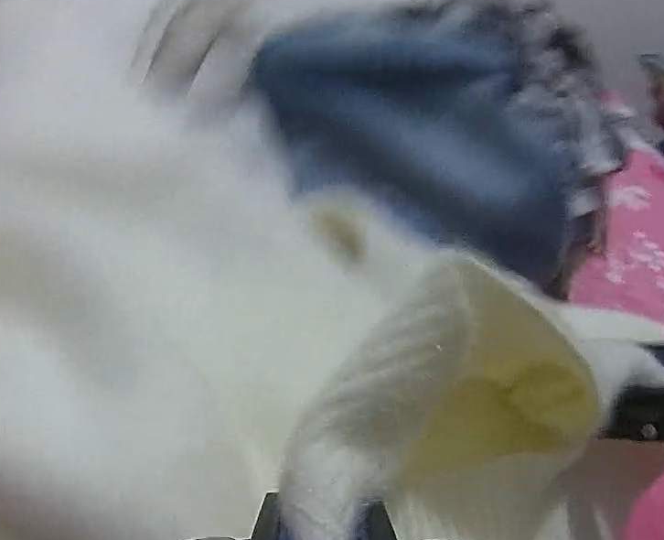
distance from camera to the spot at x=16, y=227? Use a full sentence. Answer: The picture puts the spot at x=16, y=227 at a depth of 0.227 meters.
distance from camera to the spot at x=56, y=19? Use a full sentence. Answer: The picture puts the spot at x=56, y=19 at a depth of 0.307 meters.
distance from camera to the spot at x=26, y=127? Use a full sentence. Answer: The picture puts the spot at x=26, y=127 at a depth of 0.253 meters.
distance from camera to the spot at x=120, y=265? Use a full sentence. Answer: The picture puts the spot at x=120, y=265 at a depth of 0.231 meters.
